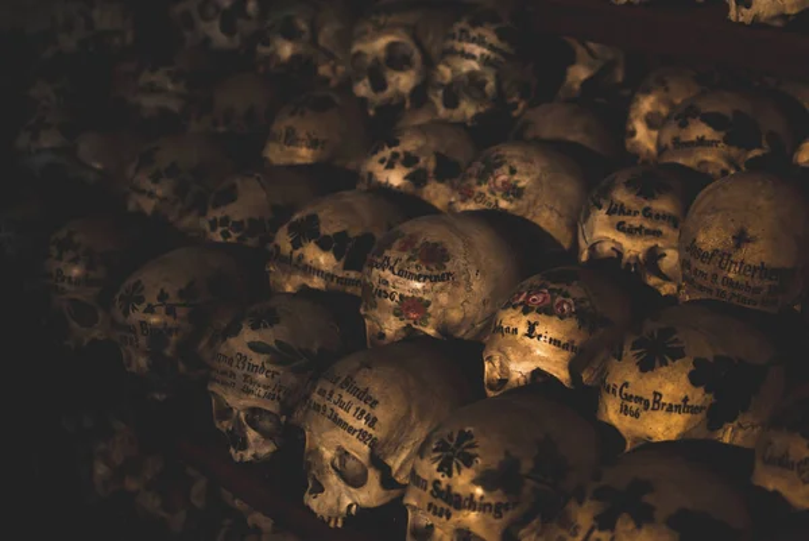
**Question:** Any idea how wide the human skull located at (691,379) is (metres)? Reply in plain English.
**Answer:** About 0.15 m, judging by the image.

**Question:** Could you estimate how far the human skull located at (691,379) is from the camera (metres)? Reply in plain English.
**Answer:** Looks like 1.34 m.

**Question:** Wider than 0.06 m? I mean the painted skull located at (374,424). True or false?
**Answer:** True.

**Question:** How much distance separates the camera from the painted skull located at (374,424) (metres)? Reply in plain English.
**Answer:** 1.47 m from the camera.

